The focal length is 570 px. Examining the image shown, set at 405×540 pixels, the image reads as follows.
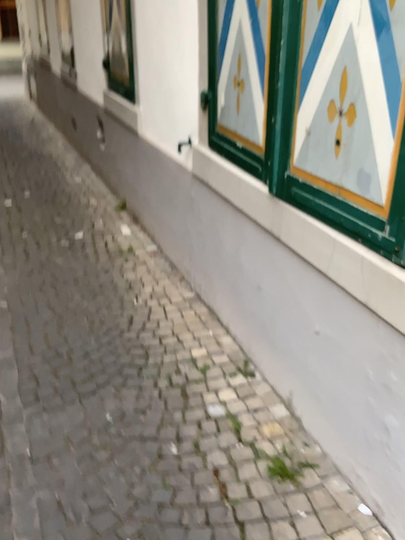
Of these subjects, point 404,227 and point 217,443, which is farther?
point 217,443

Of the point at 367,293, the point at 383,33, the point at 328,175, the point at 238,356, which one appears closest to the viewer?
the point at 383,33

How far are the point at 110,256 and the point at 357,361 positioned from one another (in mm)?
2411

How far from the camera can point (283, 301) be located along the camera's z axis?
220 centimetres

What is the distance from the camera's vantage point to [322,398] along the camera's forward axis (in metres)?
2.01

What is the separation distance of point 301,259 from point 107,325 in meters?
1.34

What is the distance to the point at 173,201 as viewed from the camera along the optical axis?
3469 mm

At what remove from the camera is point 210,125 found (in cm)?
269

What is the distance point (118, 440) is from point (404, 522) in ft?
3.46

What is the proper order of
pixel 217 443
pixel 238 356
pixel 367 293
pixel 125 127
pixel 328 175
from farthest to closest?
pixel 125 127
pixel 238 356
pixel 217 443
pixel 328 175
pixel 367 293

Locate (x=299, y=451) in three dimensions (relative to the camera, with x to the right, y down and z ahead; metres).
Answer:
(0.35, 0.66, 2.07)

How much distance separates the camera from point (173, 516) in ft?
6.02

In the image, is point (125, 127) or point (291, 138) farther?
point (125, 127)

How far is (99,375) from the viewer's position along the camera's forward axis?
258 centimetres

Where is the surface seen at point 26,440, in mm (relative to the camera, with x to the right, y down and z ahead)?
(-685, 663, 2196)

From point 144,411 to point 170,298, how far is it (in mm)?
985

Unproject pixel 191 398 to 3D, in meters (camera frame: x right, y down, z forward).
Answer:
(-0.05, 0.54, 2.39)

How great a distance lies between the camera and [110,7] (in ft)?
14.1

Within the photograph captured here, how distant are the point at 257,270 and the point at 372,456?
0.91 m

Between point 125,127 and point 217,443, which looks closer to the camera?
point 217,443

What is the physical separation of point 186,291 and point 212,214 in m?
0.62

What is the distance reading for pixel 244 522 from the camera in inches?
70.7

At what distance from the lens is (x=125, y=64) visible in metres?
4.15
